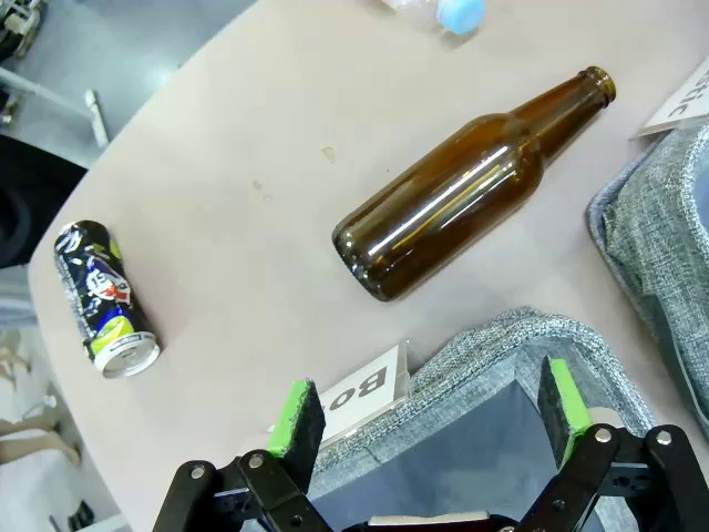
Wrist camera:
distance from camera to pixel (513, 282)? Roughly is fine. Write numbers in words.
Twenty-three centimetres.
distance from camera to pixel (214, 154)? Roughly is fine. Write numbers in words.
Thirty centimetres.
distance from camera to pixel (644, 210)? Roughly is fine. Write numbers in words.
Fifteen centimetres.
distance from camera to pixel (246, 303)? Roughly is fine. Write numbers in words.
Twenty-eight centimetres.
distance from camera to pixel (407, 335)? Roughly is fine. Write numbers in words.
Twenty-four centimetres.
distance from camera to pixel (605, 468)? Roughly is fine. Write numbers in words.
Seven centimetres.
